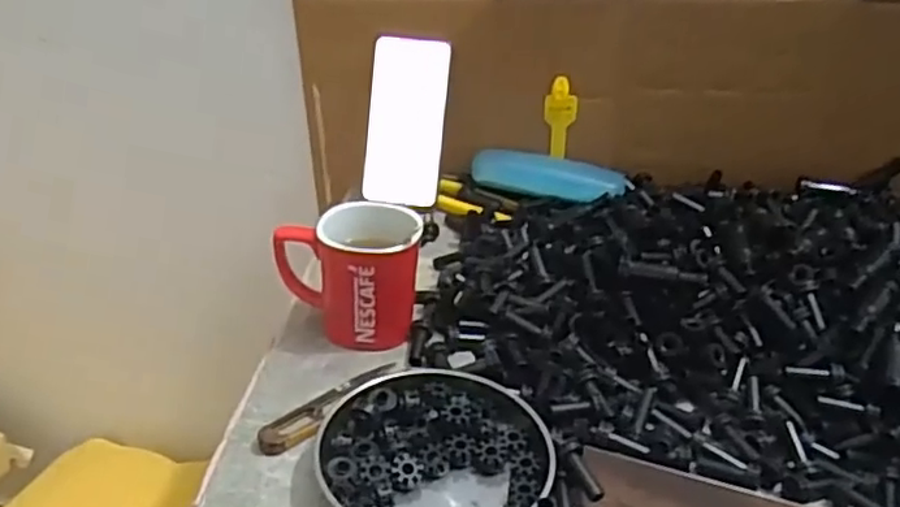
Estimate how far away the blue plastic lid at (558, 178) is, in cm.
77.2
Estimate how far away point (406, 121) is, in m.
0.755
